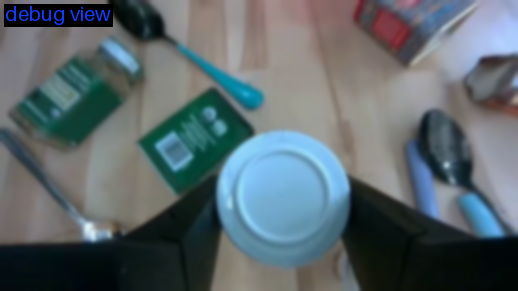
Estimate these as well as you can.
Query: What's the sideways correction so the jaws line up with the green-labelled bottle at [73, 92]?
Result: Left 16.5 cm
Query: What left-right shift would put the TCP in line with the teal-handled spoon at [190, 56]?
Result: Left 8.0 cm
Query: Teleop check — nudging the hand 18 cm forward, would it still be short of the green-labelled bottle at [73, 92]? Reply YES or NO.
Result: NO
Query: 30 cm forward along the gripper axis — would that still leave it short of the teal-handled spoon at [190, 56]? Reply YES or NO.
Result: NO
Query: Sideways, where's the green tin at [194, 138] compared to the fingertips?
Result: Left 6.2 cm
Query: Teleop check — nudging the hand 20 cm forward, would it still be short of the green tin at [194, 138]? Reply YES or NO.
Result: NO
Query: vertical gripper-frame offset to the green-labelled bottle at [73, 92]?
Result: Up 1.9 cm
